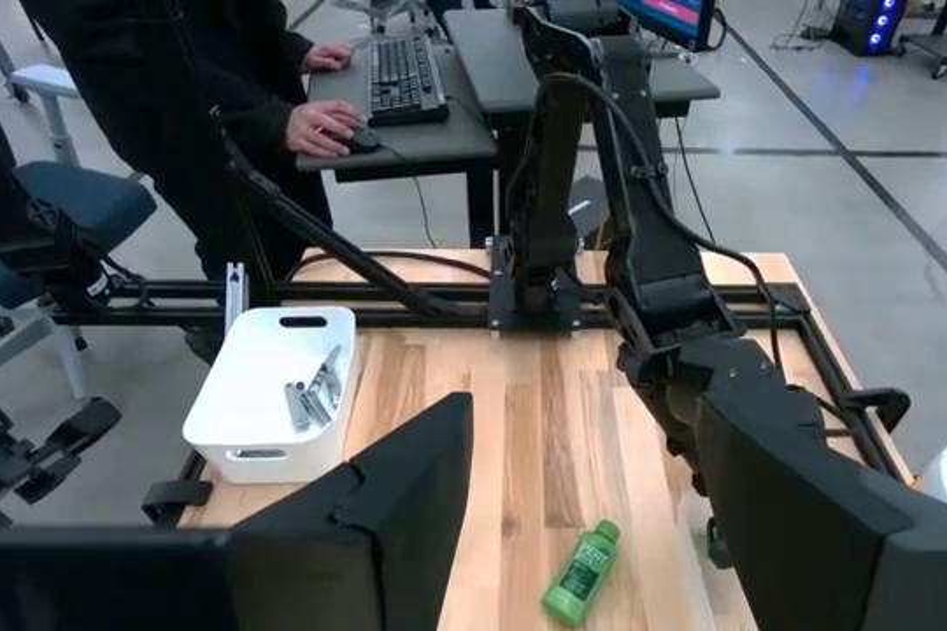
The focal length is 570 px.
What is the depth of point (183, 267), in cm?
210.9
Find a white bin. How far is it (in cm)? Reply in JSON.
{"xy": [234, 411], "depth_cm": 61.4}
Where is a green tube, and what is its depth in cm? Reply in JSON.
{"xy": [572, 593], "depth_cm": 49.5}
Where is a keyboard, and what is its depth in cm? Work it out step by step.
Position in the image: (404, 79)
Endpoints: (371, 83), (439, 78)
Size in pixels = sqrt((439 - 371)**2 + (83 - 78)**2) = 68 px
Real size ~ 14.1 cm
Distance from the camera = focal length * real size / size in pixels = 570 * 14.1 / 68 = 118.2 cm
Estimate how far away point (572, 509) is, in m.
0.584
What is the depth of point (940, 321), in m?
2.155
